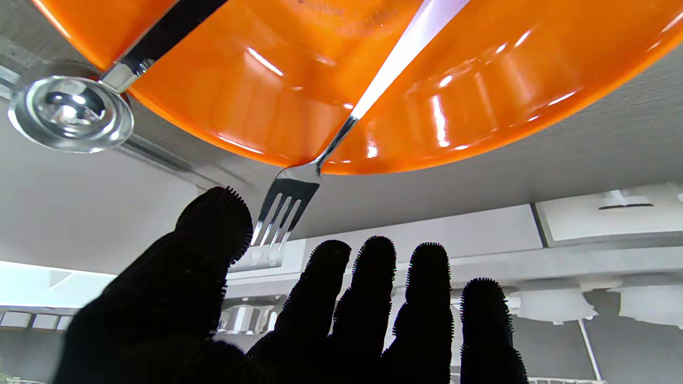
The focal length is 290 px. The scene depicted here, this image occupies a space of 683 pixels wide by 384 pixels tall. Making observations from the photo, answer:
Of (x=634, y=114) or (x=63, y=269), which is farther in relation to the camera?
(x=634, y=114)

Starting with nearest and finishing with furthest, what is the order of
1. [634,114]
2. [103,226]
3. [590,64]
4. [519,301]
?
[590,64] < [103,226] < [634,114] < [519,301]

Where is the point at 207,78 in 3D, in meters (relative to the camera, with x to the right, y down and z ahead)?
(-0.051, -0.050, 0.117)

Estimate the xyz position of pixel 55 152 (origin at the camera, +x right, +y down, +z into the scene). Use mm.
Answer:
(-153, -28, 159)

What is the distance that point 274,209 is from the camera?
162 millimetres

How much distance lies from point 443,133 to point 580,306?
266mm

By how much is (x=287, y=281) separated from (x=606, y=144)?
410mm

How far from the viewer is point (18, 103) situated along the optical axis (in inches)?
3.42

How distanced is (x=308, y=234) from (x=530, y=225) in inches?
11.79

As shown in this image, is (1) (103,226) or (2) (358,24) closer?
(2) (358,24)

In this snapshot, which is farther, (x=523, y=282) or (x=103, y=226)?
(x=523, y=282)

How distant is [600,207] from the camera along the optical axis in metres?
0.309

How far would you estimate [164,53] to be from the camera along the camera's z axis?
91 millimetres

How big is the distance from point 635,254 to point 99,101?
419 millimetres

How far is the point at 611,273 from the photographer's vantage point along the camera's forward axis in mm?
277

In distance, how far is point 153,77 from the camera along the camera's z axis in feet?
0.333

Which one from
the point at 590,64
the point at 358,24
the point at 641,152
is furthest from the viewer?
the point at 641,152

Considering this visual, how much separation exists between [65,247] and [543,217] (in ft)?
1.358

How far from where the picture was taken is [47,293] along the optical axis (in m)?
0.169

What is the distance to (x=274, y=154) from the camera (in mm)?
142

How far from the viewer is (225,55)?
0.119 metres

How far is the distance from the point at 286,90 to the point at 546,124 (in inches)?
4.42

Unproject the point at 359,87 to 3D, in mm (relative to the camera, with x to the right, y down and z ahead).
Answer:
(12, -57, 143)
